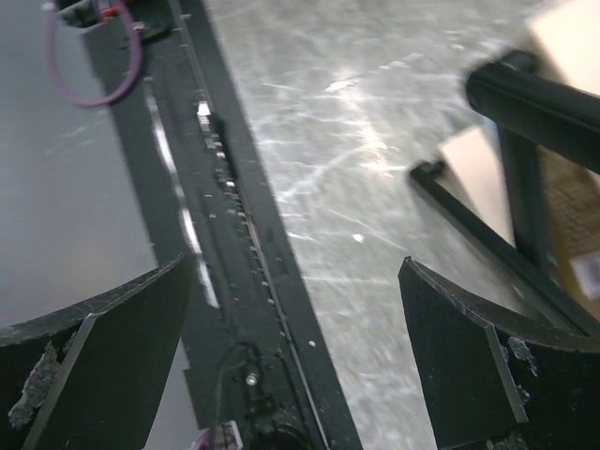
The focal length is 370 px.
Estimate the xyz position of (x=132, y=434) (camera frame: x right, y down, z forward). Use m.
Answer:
(-0.049, 0.059, 0.102)

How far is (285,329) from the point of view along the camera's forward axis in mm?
407

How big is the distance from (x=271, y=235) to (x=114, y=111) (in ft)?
0.835

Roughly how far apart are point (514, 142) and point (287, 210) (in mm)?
261

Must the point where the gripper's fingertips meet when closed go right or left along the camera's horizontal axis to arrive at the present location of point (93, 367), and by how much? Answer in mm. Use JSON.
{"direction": "left", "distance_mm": 44}

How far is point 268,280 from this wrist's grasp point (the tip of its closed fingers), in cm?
27.2

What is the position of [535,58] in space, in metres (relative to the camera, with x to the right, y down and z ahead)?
(0.113, -0.081, 0.180)

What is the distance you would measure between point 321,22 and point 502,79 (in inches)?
12.88

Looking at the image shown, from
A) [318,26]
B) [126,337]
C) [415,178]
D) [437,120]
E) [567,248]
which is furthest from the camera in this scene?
[318,26]

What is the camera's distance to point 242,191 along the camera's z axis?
430 mm

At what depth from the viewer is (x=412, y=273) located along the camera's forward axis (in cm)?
13.1

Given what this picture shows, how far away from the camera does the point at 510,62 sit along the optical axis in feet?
0.596

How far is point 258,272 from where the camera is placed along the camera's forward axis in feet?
1.365

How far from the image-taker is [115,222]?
0.441m

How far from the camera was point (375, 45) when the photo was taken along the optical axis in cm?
42.5

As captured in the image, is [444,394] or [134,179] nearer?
[444,394]

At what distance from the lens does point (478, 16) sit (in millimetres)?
412

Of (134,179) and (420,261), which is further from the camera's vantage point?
(134,179)

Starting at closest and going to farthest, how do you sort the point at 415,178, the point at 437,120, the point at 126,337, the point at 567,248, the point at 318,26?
the point at 126,337 < the point at 567,248 < the point at 415,178 < the point at 437,120 < the point at 318,26

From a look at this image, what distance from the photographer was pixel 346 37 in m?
0.431

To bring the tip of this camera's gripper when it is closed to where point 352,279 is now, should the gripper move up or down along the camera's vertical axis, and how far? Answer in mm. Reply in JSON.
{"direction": "down", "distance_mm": 43}

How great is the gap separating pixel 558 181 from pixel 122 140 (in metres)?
0.471

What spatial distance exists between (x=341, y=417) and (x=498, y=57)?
14.25 inches

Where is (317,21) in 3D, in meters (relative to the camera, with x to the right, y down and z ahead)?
(0.013, -0.241, 0.438)

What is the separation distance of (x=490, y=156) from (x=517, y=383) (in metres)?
0.343

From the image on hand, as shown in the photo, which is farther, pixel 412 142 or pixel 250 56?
pixel 250 56

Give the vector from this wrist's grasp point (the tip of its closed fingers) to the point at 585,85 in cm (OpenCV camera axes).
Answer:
(13.3, -8.2, 1.9)
